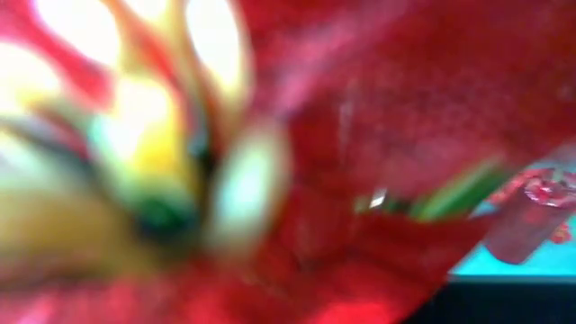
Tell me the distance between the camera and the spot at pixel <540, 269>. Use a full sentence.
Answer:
In camera coordinates, the spot at pixel <540, 269> has a depth of 367 millimeters.
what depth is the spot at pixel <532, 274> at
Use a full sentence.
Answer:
The distance from the camera to the spot at pixel <532, 274> is 363 millimeters.
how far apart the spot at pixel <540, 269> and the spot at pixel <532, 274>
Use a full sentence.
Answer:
The segment joining the spot at pixel <540, 269> and the spot at pixel <532, 274> has a length of 15 millimeters.
